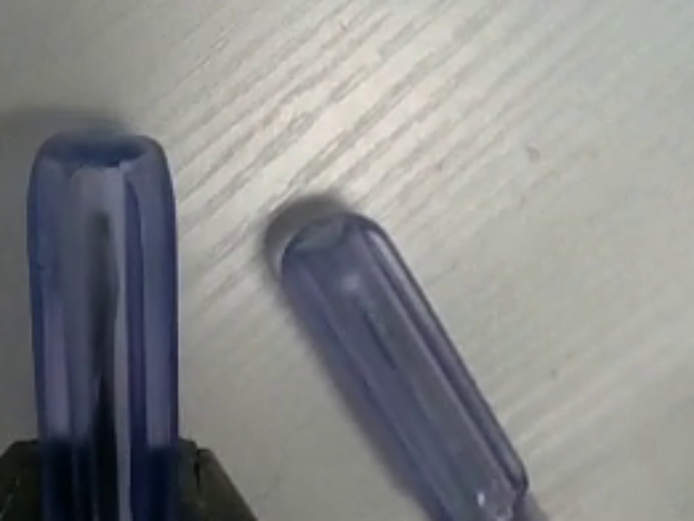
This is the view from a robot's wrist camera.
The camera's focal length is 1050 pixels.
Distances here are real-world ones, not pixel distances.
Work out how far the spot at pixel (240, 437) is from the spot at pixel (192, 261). 2.9 cm
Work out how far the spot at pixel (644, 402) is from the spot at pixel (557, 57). 5.7 cm
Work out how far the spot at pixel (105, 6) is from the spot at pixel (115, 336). 4.4 cm
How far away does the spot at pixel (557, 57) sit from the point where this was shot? 15.6 cm
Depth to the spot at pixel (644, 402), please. 17.4 cm
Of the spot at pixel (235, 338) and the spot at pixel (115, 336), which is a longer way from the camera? the spot at pixel (235, 338)
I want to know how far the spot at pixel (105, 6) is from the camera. 13.7 cm
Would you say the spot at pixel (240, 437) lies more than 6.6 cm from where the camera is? yes
